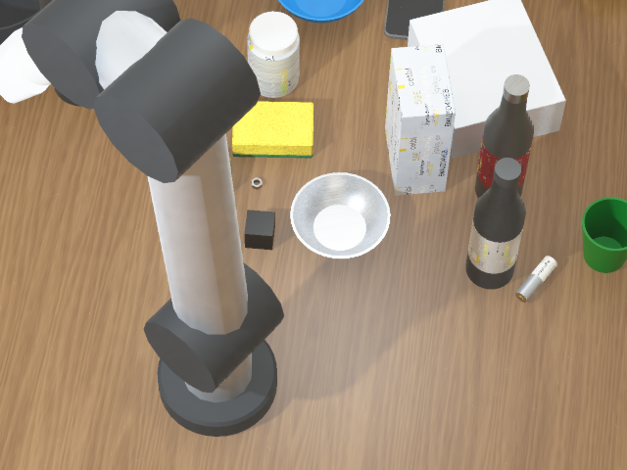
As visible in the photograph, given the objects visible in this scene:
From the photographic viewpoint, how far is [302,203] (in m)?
2.488

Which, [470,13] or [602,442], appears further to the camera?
[470,13]

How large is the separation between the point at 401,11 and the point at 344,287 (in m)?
0.420

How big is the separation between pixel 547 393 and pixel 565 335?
82 millimetres

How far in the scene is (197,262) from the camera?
81.38 inches

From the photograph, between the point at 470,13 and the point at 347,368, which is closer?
the point at 347,368

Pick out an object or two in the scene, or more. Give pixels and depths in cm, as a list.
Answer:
- sponge (275,130): 253.1 cm
- block (260,229): 245.5 cm

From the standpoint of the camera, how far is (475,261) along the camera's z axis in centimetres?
241.7

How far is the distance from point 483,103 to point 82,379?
60.5cm

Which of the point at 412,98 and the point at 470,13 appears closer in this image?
the point at 412,98

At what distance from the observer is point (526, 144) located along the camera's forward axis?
2.398m

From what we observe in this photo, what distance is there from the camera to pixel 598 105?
2.595m

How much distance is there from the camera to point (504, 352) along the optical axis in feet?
7.918

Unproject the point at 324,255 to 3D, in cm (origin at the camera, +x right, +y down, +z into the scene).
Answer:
(1.4, 2.4, 243.8)

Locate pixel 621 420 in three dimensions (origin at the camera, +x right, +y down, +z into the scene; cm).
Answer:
(36.4, 22.0, 237.0)

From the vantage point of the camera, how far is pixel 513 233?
2347 mm

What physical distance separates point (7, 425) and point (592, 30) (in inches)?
36.61

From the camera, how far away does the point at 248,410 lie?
7.649 ft
